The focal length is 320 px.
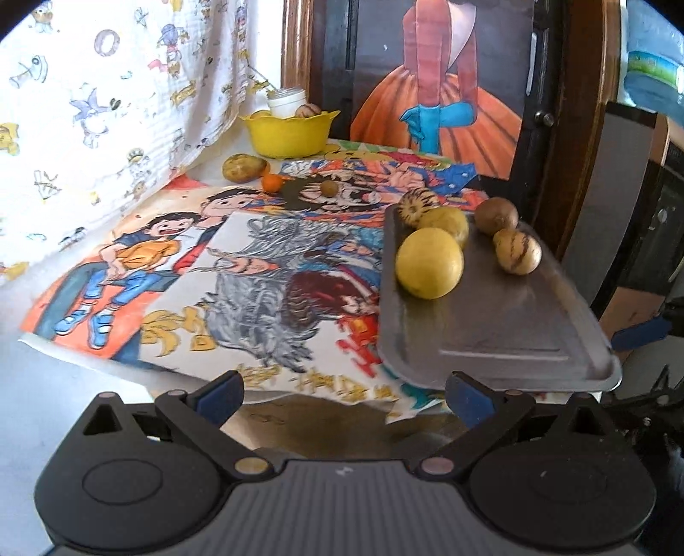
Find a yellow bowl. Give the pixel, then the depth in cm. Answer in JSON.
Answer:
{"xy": [289, 133], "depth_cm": 56.5}

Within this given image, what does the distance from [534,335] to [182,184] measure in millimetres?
521

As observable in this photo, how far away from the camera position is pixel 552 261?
0.305m

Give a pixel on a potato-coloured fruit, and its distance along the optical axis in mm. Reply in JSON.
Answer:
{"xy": [244, 168], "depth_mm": 472}

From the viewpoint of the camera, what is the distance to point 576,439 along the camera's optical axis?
58 millimetres

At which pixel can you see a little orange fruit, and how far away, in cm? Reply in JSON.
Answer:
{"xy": [272, 183], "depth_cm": 44.5}

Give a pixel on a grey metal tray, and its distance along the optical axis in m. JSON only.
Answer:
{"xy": [492, 325], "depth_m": 0.240}

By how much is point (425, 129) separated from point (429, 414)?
99.9 cm

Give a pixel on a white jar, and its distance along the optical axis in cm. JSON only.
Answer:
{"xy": [285, 102], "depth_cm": 54.7}

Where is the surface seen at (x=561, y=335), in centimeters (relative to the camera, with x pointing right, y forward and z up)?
(19.0, 23.0, -3.4)

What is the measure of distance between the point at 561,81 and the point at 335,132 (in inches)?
33.73

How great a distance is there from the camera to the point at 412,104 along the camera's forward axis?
2.863ft

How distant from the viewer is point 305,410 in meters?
0.168

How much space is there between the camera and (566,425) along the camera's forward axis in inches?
2.58

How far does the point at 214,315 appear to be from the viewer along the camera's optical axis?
0.703 feet

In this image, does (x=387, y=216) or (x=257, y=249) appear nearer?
(x=257, y=249)

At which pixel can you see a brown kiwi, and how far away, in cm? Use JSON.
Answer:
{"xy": [496, 215], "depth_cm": 34.2}

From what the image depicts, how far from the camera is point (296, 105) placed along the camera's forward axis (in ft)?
1.825

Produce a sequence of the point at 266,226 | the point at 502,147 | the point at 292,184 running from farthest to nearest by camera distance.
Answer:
the point at 502,147 → the point at 292,184 → the point at 266,226

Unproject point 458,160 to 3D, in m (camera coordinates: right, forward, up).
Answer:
(0.393, 0.979, 0.473)

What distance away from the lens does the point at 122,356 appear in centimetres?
18.2

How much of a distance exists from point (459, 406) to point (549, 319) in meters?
0.199

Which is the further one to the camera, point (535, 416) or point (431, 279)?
point (431, 279)
